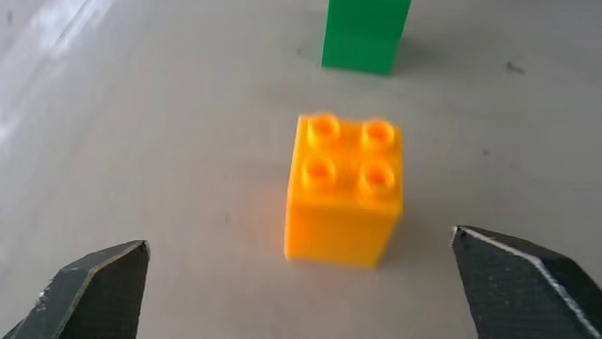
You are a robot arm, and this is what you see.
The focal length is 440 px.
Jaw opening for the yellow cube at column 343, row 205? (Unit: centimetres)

Maybe 3.1 cm.

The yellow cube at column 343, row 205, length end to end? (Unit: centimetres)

4.5 cm.

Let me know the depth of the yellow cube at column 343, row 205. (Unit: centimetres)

Depth: 12.0 cm.

